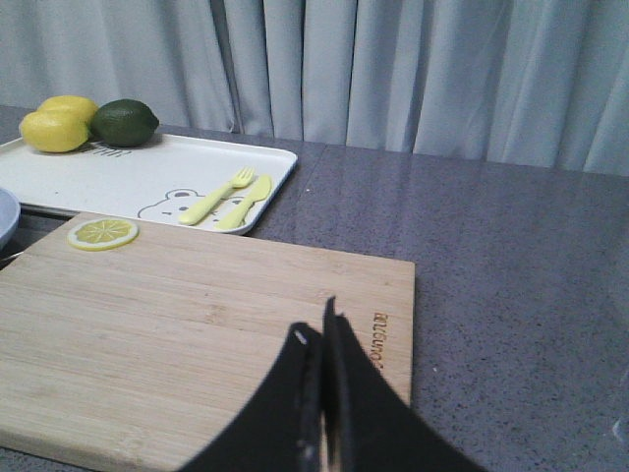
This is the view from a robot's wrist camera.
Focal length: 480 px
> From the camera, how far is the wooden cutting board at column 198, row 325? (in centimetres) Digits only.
34.3
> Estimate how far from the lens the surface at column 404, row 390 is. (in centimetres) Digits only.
30.0
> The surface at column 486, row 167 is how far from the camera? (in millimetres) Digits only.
741
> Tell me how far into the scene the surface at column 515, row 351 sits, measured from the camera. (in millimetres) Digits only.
364
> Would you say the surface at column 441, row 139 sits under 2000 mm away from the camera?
yes
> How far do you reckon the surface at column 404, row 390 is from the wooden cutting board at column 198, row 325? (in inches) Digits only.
5.8
